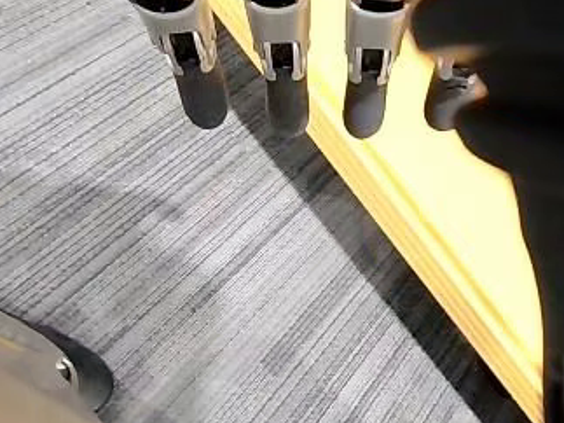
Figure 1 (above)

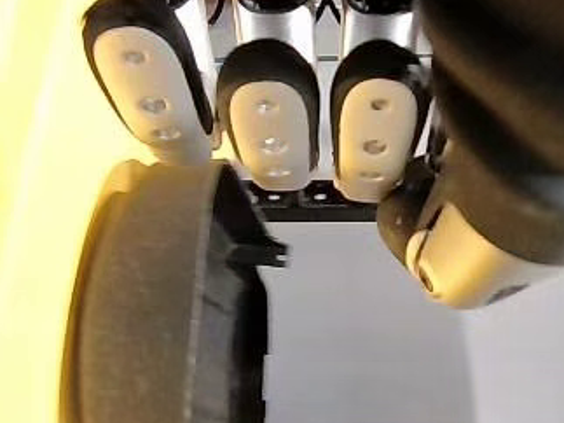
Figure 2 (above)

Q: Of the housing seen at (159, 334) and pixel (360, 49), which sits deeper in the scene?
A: housing seen at (159, 334)
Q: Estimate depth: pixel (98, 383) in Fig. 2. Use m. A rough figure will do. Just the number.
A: 0.17
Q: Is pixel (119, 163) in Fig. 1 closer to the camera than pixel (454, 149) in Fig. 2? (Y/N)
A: N
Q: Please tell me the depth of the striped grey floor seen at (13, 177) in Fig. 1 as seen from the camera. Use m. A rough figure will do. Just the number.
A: 0.57
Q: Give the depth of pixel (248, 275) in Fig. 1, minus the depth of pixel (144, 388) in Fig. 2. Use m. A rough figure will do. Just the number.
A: 0.46
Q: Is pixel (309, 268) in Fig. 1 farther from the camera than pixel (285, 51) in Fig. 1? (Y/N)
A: Y
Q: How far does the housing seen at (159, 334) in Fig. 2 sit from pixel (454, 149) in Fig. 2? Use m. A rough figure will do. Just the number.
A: 0.12
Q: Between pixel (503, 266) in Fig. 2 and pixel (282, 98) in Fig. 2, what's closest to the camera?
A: pixel (503, 266) in Fig. 2
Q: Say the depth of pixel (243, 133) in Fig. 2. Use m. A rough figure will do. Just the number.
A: 0.11
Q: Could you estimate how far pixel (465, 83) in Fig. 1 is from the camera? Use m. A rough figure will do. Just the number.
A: 0.14
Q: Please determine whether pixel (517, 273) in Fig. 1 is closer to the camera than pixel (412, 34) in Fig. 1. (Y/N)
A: N
